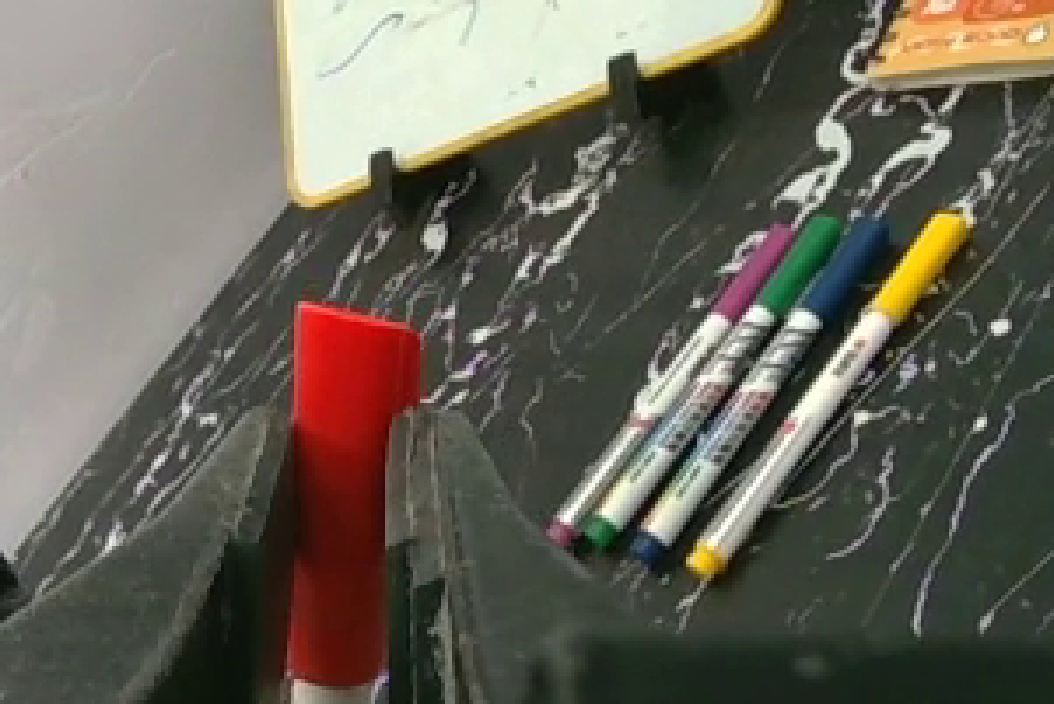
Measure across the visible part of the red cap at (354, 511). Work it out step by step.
Actual size ≈ 3.8 cm
Edge pixels: (351, 685), (359, 317)
Size in pixels = √((359 - 351)² + (685 - 317)²) = 368 px
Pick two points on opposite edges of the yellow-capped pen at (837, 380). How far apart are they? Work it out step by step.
Actual size ≈ 14.4 cm
Edge pixels: (697, 574), (958, 214)
Size in pixels = √((958 - 697)² + (574 - 214)²) = 445 px
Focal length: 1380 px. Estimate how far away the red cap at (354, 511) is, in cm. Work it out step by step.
Depth = focal length · actual size / size in pixels = 1380 · 3.8 / 368 = 14.2 cm
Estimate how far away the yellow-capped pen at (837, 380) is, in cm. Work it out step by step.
Depth = focal length · actual size / size in pixels = 1380 · 14.4 / 445 = 44.7 cm
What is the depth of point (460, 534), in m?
0.102
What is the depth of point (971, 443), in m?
0.390
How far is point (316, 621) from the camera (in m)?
0.140
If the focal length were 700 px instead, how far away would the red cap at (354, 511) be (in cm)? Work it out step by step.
Depth = focal length · actual size / size in pixels = 700 · 3.8 / 368 = 7.2 cm
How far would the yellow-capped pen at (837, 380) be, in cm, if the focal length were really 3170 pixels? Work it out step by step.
Depth = focal length · actual size / size in pixels = 3170 · 14.4 / 445 = 102.6 cm
